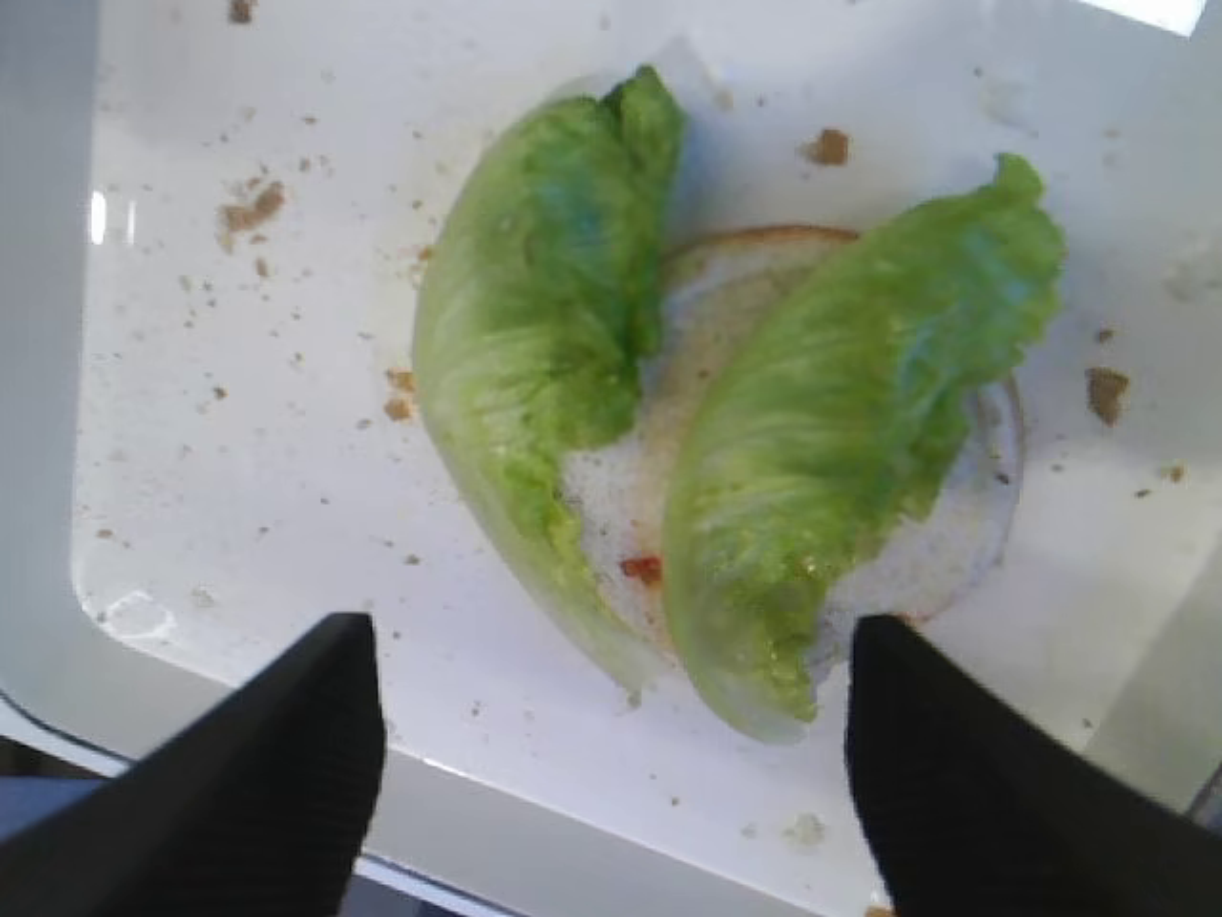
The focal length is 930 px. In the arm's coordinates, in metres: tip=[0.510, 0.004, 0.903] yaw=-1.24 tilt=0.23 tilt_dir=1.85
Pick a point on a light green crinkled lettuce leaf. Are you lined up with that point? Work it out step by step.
Light green crinkled lettuce leaf: at (829, 434)
Spot straight below the gripper: (681, 508)
Gap right in the picture ~ 0.025 m
Gap up in the picture ~ 0.019 m
Picture right, in the arm's axes = (cos(yaw), sin(yaw)) = (cos(-1.24), sin(-1.24)) = (0.325, -0.946)
Picture up, in the arm's axes = (-sin(yaw), cos(yaw)) = (0.946, 0.325)
Move = gap right * picture right + gap up * picture up = 0.025 * (0.325, -0.946) + 0.019 * (0.946, 0.325) = (0.026, -0.017) m
New position = tip + move = (0.510, 0.004) + (0.026, -0.017) = (0.536, -0.013) m
Length of the move = sqrt(0.026**2 + (-0.017)**2) = 0.031 m
Lined up (within 0.02 m)? 0.031 >= 0.02, so no
